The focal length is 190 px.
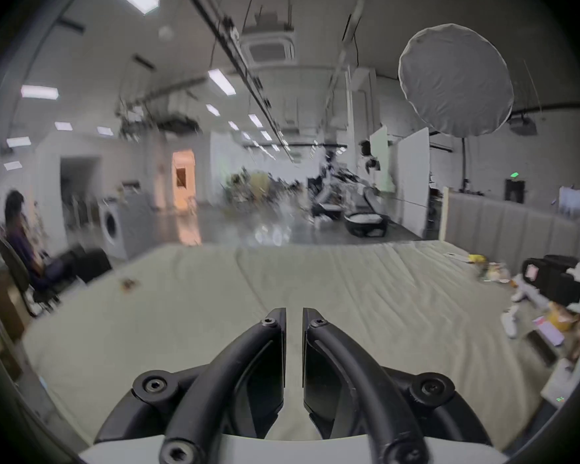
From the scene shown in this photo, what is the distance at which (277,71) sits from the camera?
16.116ft

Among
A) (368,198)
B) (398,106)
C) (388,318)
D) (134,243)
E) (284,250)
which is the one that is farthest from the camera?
(398,106)

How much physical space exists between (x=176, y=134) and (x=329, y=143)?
6126 mm

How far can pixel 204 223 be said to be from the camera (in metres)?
4.321

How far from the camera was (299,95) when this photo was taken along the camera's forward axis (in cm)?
606.2

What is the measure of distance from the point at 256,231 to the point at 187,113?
6069 millimetres

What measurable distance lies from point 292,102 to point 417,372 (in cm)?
826.6

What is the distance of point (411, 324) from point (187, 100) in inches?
335.63

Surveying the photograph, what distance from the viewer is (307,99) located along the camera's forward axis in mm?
6227

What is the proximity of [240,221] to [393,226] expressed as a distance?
341.2 centimetres

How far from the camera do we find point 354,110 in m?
5.108

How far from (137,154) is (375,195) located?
8.160 metres

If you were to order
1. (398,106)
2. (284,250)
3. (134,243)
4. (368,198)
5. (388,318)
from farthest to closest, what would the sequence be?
(398,106) → (368,198) → (134,243) → (284,250) → (388,318)

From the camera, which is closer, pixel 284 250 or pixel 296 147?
pixel 284 250

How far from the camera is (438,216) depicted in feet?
12.536

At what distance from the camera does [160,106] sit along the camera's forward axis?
5.002 metres

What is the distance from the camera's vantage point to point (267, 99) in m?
6.324

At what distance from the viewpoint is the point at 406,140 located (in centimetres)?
273.2

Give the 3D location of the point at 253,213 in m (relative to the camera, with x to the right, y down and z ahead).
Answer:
(-1.058, -0.519, 5.311)

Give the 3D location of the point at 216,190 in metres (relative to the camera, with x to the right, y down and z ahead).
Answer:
(-2.803, -1.542, 6.677)

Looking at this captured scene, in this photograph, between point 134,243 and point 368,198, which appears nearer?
point 134,243

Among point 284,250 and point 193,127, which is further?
point 193,127

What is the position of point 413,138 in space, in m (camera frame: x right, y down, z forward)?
(2.065, -1.559, 2.453)
